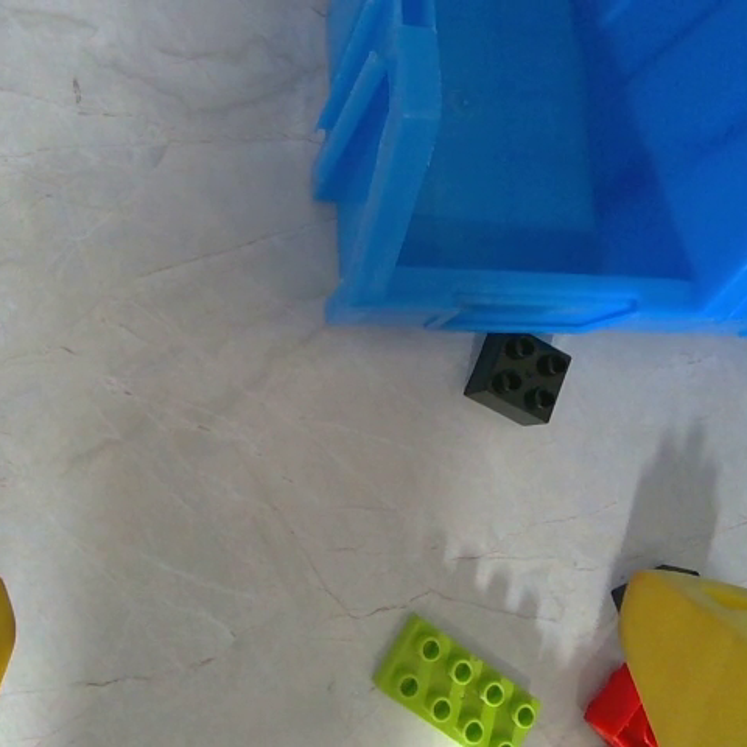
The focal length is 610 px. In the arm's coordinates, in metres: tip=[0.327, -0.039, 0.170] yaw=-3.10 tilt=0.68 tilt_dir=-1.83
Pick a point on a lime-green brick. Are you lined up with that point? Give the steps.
Lime-green brick: pixel (431, 676)
Where the gripper would land if lowered vertically: (223, 537)
Error right in the picture ~ 0.081 m
Error up in the picture ~ -0.054 m
Picture right, in the arm's axes = (cos(yaw), sin(yaw)) = (cos(-3.10), sin(-3.10)) = (-0.999, -0.042)
Picture up, in the arm's axes = (-sin(yaw), cos(yaw)) = (0.042, -0.999)
Move = error right * picture right + error up * picture up = 0.081 * (-0.999, -0.042) + (-0.054) * (0.042, -0.999) = (-0.083, 0.051) m
Goal = tip + move = (0.327, -0.039) + (-0.083, 0.051) = (0.244, 0.012) m
Length of the move = sqrt((-0.083)**2 + 0.051**2) = 0.097 m
Lined up (within 0.02 m)? 0.097 >= 0.02, so no
